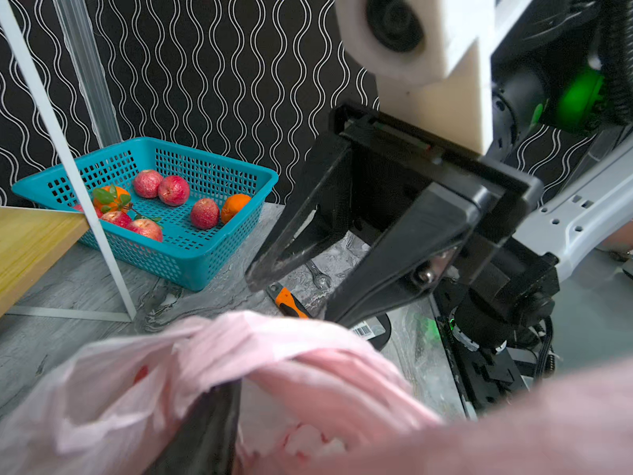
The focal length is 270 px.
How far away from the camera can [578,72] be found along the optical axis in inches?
6.32

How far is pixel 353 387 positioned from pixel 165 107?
0.68 metres

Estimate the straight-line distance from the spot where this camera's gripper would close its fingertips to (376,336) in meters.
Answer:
0.29

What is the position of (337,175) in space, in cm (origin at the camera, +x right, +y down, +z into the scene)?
(0.9, -2.9, 13.2)

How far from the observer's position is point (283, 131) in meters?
0.56

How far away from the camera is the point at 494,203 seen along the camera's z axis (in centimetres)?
11.4

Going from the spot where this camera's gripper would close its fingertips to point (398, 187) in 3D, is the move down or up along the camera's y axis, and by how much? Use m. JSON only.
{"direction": "up", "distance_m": 0.068}

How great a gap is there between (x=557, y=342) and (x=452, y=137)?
46.3 centimetres

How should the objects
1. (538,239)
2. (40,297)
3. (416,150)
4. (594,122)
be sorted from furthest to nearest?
1. (40,297)
2. (538,239)
3. (594,122)
4. (416,150)

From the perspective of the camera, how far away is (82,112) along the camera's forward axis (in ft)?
1.74

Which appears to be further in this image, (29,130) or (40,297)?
(29,130)

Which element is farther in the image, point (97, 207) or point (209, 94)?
point (209, 94)

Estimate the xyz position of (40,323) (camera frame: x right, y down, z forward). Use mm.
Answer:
(-359, 106, 316)

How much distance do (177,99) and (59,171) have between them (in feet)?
0.87

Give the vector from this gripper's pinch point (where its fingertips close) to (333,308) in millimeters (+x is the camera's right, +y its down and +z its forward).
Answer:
(16, -20, 10)

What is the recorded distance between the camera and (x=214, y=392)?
70 mm

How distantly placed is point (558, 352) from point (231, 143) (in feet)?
2.18

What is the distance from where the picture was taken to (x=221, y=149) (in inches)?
23.70

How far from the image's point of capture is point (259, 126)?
1.839 ft

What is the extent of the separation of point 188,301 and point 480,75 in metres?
0.41

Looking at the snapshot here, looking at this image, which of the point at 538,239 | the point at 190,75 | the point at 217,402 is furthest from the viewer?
the point at 190,75

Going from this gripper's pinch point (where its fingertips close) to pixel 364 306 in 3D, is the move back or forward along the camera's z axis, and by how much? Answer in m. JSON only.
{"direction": "forward", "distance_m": 0.029}

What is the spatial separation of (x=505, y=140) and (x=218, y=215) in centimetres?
45.6

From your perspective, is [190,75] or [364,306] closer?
[364,306]

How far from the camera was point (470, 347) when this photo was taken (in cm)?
38.2

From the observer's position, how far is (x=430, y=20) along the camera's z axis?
6.8 cm

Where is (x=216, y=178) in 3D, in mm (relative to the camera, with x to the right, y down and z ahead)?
(-213, -117, 536)
